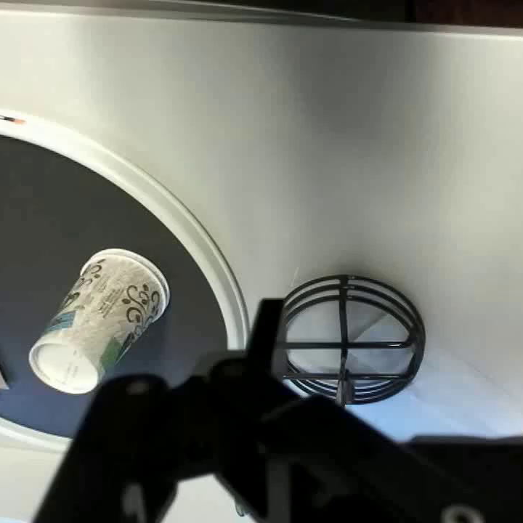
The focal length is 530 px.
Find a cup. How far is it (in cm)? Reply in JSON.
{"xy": [102, 319], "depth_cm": 47.2}
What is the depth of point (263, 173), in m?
0.489
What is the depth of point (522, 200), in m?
0.475
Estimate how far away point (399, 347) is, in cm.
55.9
